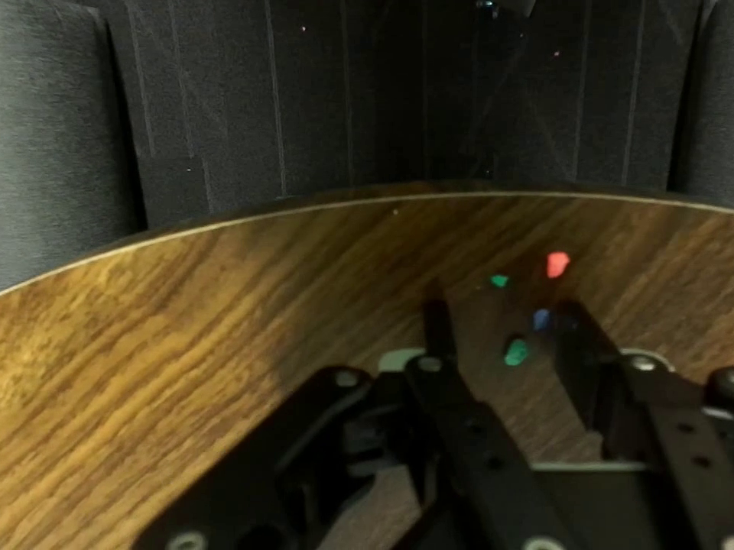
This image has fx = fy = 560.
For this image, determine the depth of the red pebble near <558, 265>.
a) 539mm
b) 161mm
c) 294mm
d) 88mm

b

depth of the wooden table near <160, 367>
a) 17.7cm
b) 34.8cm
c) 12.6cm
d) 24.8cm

a

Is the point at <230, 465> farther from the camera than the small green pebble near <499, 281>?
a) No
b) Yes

a

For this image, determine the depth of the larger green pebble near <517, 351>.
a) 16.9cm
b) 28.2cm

a

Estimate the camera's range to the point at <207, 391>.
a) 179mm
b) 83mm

a

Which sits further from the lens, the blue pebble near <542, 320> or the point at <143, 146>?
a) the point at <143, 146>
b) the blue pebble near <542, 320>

a

